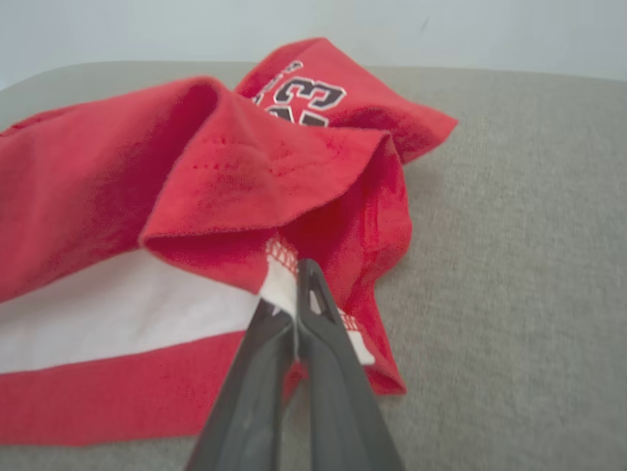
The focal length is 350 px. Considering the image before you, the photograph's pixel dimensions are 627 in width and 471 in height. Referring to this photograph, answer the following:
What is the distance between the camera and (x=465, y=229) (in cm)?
16.4

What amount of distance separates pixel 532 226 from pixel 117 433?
0.653 feet

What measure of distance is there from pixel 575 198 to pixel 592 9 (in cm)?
37.6

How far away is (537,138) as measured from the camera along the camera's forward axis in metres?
0.22

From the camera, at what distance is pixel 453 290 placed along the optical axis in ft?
0.46

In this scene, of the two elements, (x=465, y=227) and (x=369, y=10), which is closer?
(x=465, y=227)

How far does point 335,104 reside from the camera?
15.3 cm

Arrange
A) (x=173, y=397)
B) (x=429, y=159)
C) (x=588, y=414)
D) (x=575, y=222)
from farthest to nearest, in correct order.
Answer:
1. (x=429, y=159)
2. (x=575, y=222)
3. (x=173, y=397)
4. (x=588, y=414)

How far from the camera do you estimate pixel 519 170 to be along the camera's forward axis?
0.19 meters

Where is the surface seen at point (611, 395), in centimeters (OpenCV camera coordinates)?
(9.7, 5.2, 10.6)

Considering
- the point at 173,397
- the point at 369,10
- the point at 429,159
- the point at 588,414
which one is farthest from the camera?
the point at 369,10

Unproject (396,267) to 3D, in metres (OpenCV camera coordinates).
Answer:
(0.037, 0.014, 0.153)

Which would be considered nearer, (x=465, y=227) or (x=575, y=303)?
(x=575, y=303)

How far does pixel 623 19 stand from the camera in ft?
1.28

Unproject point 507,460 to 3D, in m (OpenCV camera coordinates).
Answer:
(0.059, 0.067, 0.098)

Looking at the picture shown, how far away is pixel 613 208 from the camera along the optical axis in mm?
165

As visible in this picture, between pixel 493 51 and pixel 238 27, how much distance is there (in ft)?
1.24

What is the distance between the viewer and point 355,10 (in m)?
0.49

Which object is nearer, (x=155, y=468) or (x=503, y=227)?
(x=155, y=468)

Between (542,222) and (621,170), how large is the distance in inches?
2.79

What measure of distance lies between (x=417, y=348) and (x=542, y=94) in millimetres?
248

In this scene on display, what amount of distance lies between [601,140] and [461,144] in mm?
83

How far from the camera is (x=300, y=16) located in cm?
52.5
